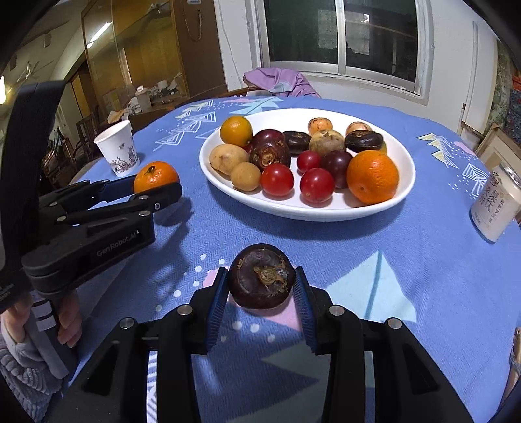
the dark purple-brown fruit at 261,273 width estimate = 1.5 in
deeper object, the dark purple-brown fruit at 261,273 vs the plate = the plate
